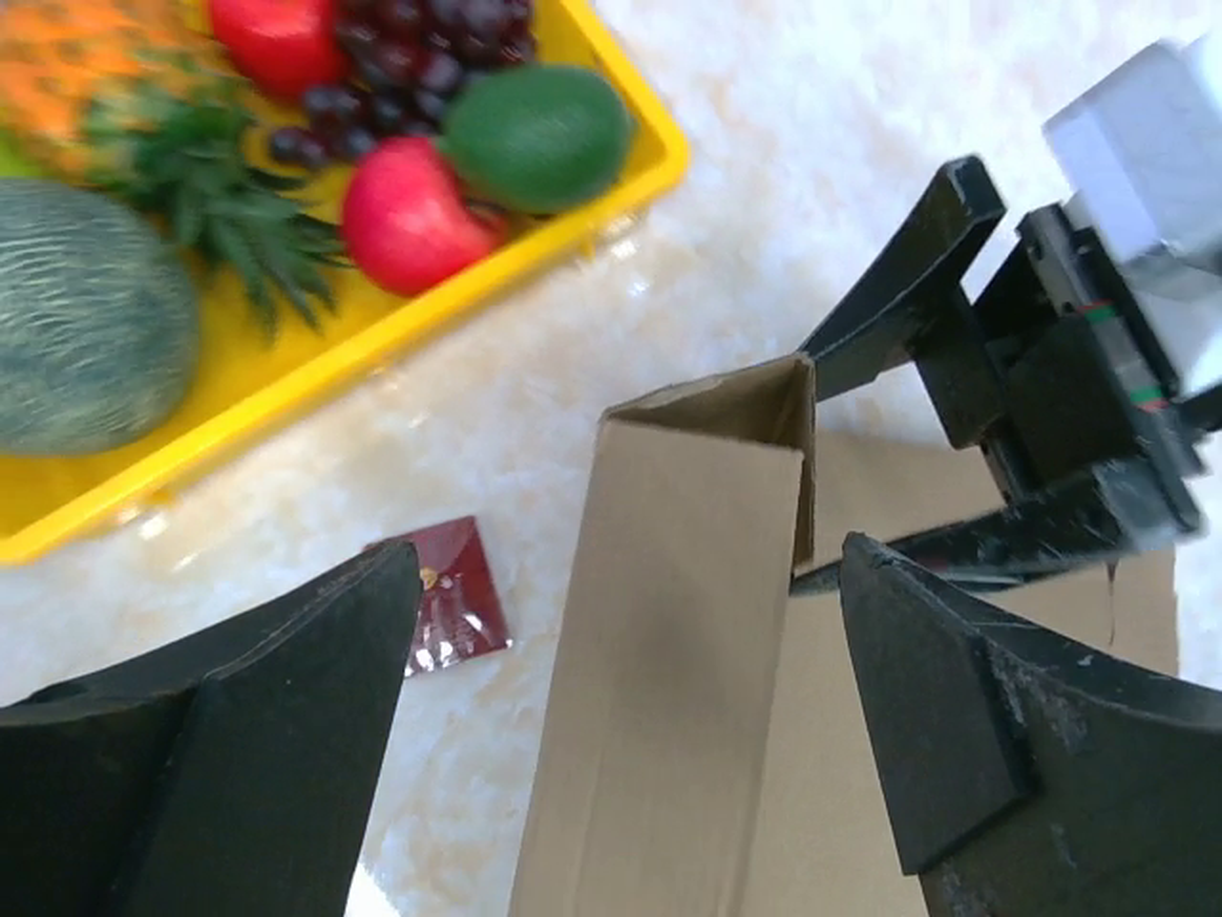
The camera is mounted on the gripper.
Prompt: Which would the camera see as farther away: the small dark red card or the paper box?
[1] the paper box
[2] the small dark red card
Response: 2

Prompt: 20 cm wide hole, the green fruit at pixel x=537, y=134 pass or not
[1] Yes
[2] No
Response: 1

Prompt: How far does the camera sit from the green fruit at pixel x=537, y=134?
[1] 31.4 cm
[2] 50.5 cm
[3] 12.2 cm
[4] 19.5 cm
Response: 1

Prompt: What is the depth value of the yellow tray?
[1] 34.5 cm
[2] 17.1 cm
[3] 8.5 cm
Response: 1

